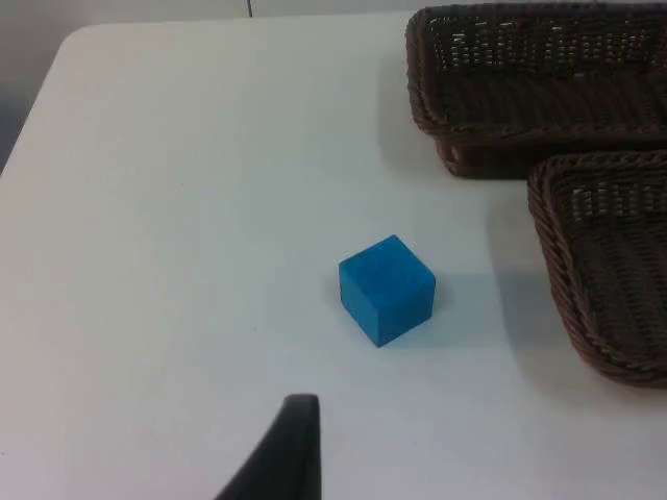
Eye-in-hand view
Prompt: Compare the depth of pixel (x=509, y=354) and pixel (x=184, y=227); which is closer to the camera? Format: JSON
Response: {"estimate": "pixel (x=509, y=354)"}

Prompt: How far from the camera would you say pixel (x=247, y=53) is (inches)? Format: JSON
Response: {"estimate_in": 27.5}

Prompt: Give the depth of pixel (x=31, y=190) relative to the camera. I need it in inches. Format: JSON
Response: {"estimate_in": 22.4}

Prompt: what's the real distance pixel (x=247, y=53) to pixel (x=501, y=308)
I need it in inches. Format: JSON
Response: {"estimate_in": 16.1}

Prompt: Please compute the straight-line distance between pixel (x=184, y=227) and pixel (x=31, y=190). I need it in inches. Format: JSON
Response: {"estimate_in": 5.9}

Prompt: Which one's nearer, pixel (x=501, y=308) or pixel (x=305, y=98)? Format: JSON
Response: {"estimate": "pixel (x=501, y=308)"}

Prompt: 33 inches — is pixel (x=217, y=366) closer than that to the camera? Format: JSON
Response: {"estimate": true}

